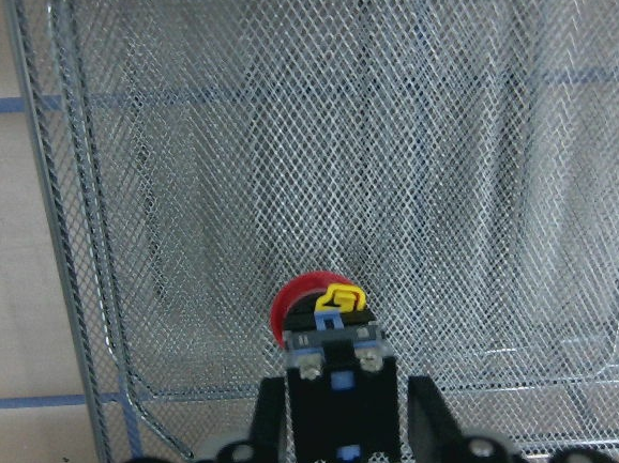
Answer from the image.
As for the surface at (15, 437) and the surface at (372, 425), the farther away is the surface at (15, 437).
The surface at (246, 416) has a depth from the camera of 41.5 centimeters.
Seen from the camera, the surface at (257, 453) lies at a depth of 11.3 centimeters.
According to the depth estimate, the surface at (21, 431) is 42.2 centimeters from the camera.
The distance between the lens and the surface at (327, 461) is 15.5 centimeters.
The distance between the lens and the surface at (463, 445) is 11.5 centimeters.
